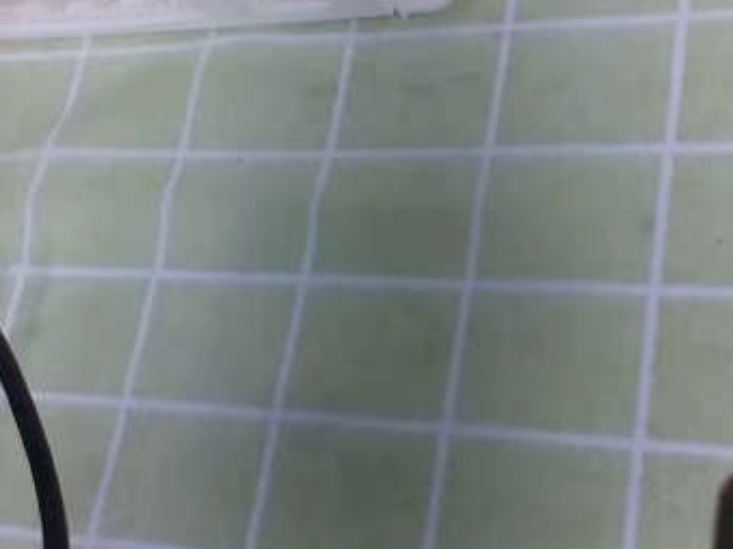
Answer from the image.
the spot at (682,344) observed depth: 32.2 centimeters.
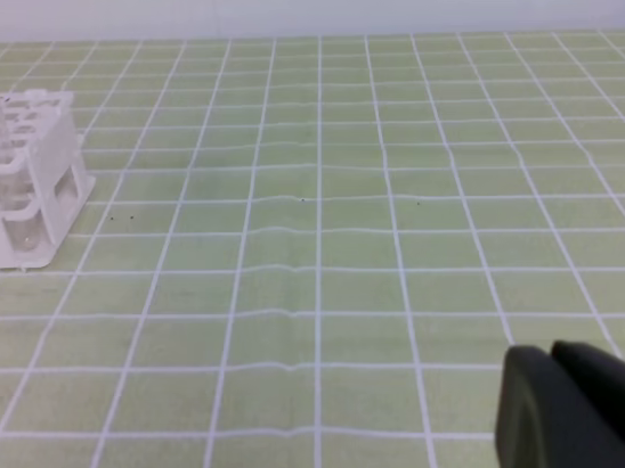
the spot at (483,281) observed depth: 38.7 centimeters.
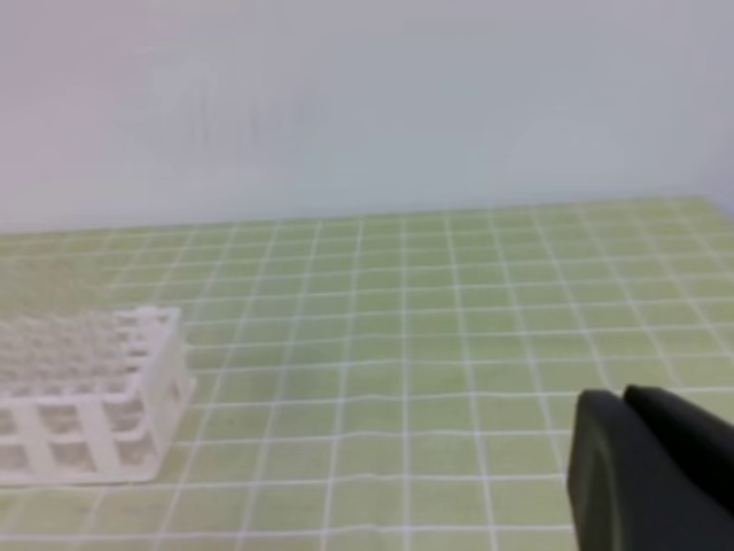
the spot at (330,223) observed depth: 77.6 centimeters.
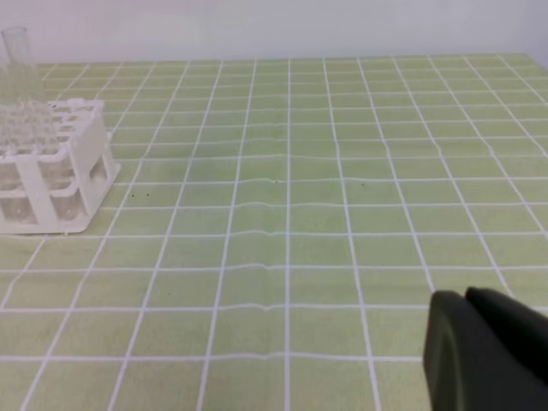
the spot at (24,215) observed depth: 40.9 centimeters.
